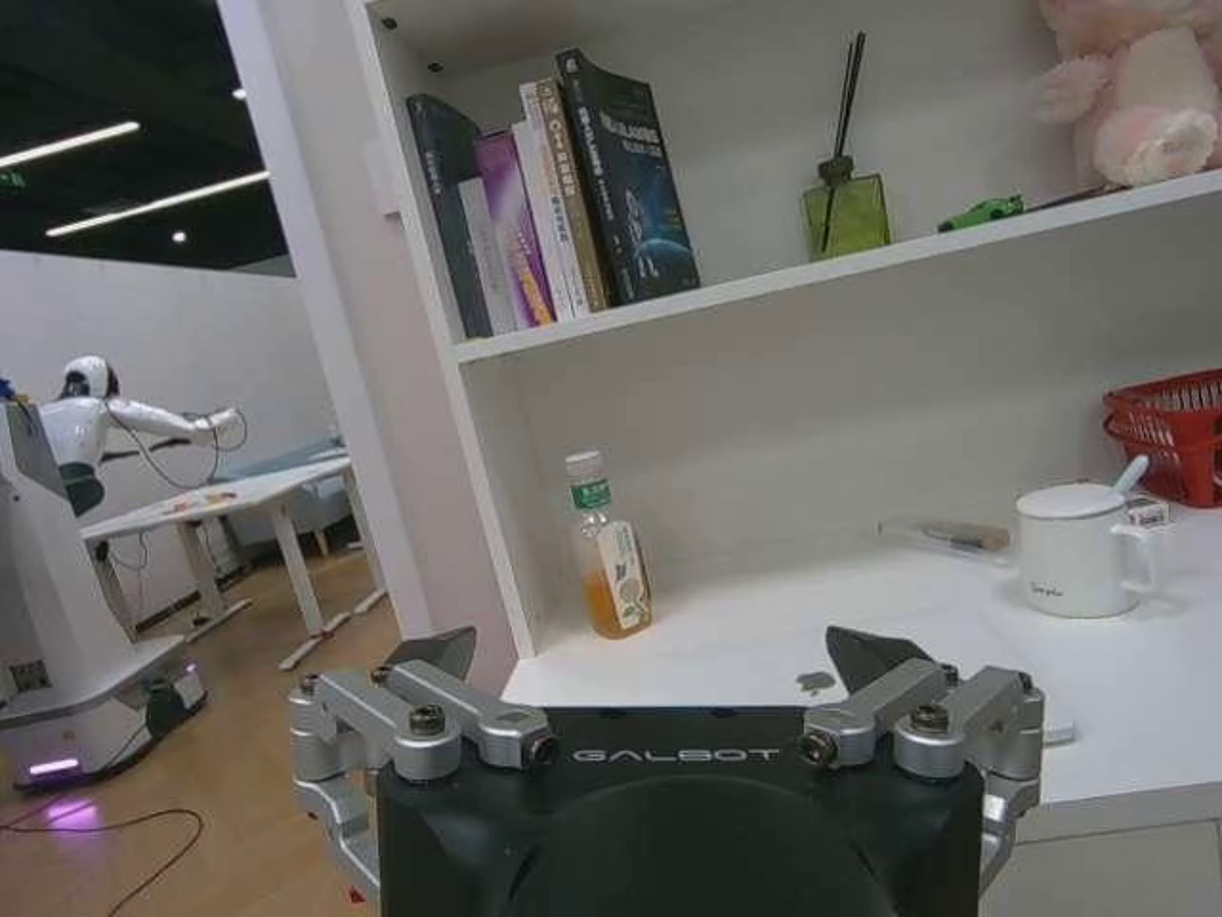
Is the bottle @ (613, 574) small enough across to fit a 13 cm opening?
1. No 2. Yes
2.
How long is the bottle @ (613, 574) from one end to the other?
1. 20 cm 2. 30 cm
1.
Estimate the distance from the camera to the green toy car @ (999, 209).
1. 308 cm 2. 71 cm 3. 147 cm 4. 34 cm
2.
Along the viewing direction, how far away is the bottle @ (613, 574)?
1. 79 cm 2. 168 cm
1.
